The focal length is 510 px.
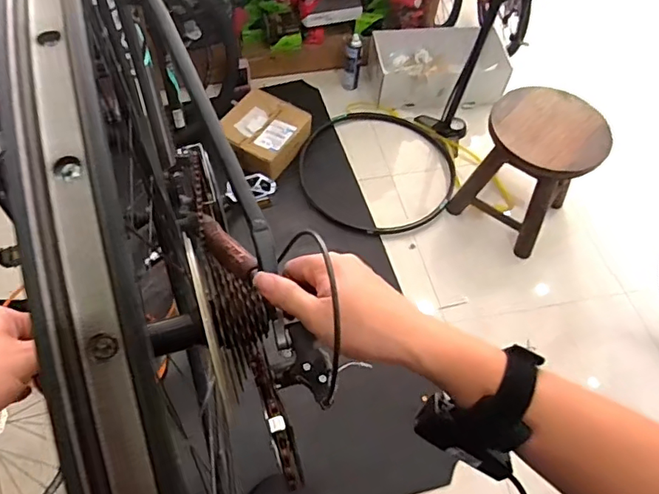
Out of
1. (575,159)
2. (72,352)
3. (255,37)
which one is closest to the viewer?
(72,352)

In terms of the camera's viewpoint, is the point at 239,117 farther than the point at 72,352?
Yes

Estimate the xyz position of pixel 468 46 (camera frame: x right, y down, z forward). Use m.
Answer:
(0.584, -0.853, 2.223)

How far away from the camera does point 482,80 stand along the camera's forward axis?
2184mm

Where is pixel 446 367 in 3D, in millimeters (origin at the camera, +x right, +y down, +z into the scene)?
(77, 80, 351)

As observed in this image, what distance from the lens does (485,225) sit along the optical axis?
1.856 meters

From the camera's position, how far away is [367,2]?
2278 millimetres

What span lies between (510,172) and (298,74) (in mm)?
970

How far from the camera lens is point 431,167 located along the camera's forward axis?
2163 millimetres

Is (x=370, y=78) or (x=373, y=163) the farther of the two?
(x=370, y=78)

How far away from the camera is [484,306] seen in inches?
73.28

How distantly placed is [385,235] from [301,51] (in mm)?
926

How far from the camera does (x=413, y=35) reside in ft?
7.195

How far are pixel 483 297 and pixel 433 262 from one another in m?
0.216

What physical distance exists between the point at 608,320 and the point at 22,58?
189.2cm

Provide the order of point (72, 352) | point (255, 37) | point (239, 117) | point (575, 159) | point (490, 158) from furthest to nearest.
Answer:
point (255, 37) → point (239, 117) → point (490, 158) → point (575, 159) → point (72, 352)

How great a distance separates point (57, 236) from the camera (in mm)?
136

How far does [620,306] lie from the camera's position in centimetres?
169.4

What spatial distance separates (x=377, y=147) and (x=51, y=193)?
2.001 metres

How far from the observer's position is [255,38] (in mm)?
2171

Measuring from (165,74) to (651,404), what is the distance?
1.786 meters

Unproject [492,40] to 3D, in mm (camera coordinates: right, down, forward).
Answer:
(678, -869, 2201)

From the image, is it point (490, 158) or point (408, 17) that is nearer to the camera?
point (490, 158)
